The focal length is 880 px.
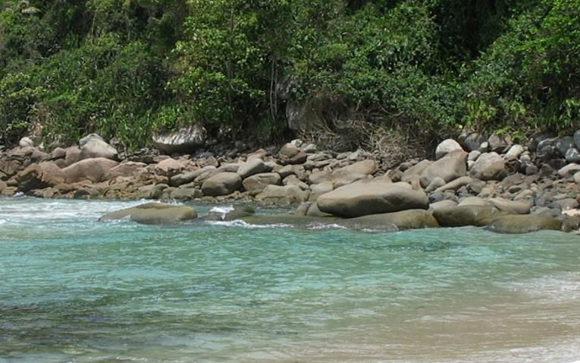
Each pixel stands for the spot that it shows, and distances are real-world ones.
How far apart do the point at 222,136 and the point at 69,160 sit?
433 cm

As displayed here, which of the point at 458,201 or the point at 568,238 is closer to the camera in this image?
the point at 568,238

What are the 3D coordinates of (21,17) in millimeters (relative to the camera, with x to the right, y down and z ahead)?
(-10734, -6579, 35559)

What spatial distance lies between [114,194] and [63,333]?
14025 millimetres

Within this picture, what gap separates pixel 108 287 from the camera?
9.52m

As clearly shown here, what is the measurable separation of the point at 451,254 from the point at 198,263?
10.6ft

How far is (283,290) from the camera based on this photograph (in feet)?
30.0

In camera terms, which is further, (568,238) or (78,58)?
(78,58)

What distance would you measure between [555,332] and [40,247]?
27.5ft

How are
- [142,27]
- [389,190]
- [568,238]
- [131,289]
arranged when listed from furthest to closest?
1. [142,27]
2. [389,190]
3. [568,238]
4. [131,289]

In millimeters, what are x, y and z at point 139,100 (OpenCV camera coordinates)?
(-4663, -2517, 27552)

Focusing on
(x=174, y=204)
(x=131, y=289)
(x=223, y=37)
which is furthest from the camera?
(x=223, y=37)

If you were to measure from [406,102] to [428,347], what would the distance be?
14.6 m

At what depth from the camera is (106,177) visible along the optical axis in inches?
900

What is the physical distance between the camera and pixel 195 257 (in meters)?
11.6

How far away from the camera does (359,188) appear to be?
15114 mm

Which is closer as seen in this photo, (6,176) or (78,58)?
(6,176)

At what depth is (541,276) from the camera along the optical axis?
9443mm

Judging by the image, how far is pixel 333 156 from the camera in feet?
69.5

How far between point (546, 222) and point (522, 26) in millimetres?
8289

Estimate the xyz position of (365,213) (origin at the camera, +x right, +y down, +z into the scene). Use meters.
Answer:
(1.28, 0.53, 14.85)

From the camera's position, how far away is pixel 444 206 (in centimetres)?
1428

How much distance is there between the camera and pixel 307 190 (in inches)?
723
